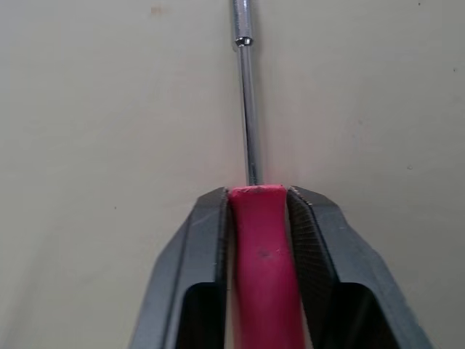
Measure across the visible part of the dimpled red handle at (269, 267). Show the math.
Real span ≈ 1.7 cm
Edges: (236, 270), (292, 266)
Span in the image = √((292 - 236)² + (270 - 266)²) = 56 px
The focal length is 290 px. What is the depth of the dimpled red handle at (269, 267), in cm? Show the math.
Depth = focal length × real span / span in the image = 290 × 1.7 / 56 = 8.8 cm
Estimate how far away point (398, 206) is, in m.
0.099
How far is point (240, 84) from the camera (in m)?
0.109
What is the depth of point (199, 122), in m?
0.106
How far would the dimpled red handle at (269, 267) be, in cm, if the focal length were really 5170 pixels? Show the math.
Depth = focal length × real span / span in the image = 5170 × 1.7 / 56 = 156.9 cm
